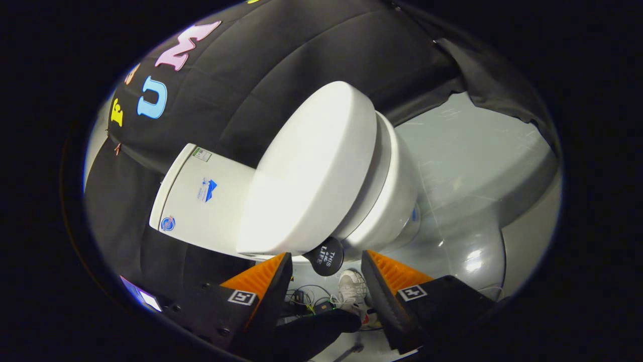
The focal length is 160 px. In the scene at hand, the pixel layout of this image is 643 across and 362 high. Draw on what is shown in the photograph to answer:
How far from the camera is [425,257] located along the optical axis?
1.083 ft

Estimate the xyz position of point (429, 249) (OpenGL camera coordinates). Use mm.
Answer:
(263, -180, -332)

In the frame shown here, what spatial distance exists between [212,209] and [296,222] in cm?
40.7

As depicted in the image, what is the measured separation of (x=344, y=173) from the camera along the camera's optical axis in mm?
117

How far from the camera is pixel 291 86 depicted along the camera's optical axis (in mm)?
478

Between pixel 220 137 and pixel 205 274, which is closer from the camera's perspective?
pixel 220 137

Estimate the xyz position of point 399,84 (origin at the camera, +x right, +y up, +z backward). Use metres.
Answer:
(0.271, 0.434, -0.446)

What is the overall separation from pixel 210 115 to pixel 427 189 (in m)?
0.907

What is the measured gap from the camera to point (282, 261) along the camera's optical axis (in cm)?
11.8

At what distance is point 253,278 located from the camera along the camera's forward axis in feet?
0.291

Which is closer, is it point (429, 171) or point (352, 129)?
point (352, 129)

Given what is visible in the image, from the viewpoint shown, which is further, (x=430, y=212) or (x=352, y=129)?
(x=430, y=212)

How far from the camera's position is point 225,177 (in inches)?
17.69

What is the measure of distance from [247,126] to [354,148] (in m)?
0.688

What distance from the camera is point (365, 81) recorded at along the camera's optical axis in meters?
0.454

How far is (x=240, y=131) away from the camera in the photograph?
647 mm

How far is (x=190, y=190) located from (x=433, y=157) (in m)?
0.729

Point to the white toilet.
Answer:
(392, 201)
